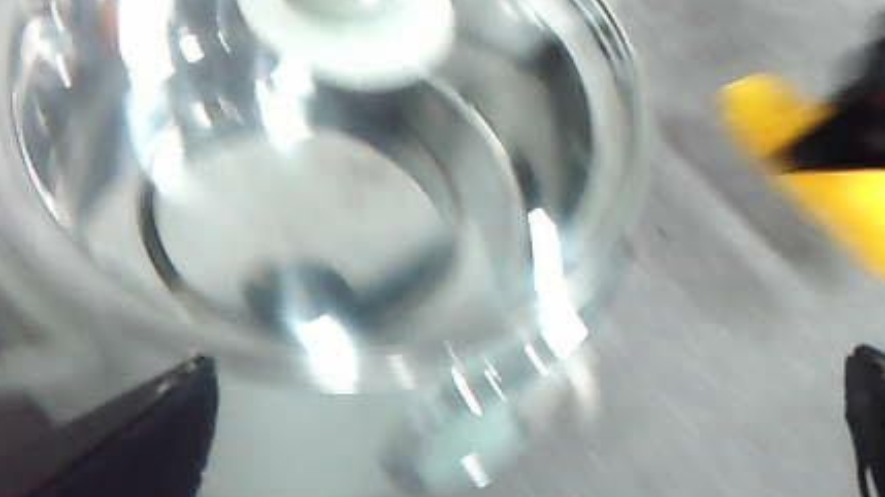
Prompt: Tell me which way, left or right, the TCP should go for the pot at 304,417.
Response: left

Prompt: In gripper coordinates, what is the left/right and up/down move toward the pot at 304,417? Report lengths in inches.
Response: left 2.7 in and down 3.6 in

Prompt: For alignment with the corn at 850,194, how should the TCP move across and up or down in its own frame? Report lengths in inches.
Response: right 5.9 in and down 3.3 in

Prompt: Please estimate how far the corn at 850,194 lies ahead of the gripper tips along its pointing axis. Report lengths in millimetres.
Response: about 296 mm

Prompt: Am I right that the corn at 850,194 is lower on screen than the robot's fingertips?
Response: no

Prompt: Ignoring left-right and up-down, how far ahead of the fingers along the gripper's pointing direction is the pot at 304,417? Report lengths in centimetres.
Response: about 12.8 cm

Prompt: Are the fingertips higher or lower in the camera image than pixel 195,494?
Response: higher

